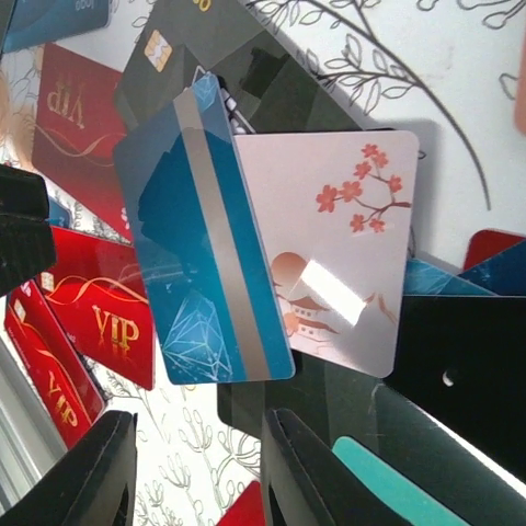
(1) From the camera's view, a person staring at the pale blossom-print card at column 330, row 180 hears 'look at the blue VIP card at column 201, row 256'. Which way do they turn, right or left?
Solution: Left.
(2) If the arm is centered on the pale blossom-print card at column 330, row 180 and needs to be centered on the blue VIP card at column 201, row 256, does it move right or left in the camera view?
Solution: Left.
